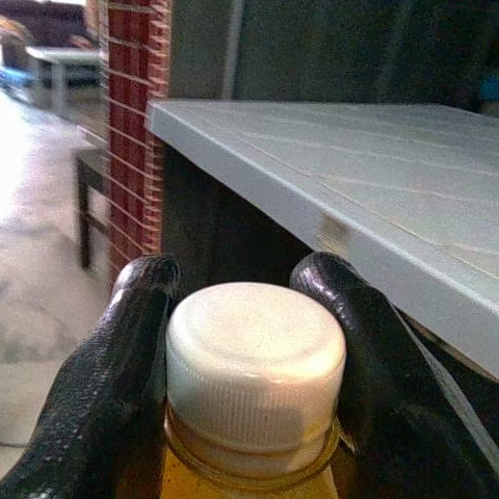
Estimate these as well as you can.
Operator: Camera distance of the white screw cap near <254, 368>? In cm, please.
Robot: 6
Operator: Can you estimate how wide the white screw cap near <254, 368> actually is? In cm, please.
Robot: 3
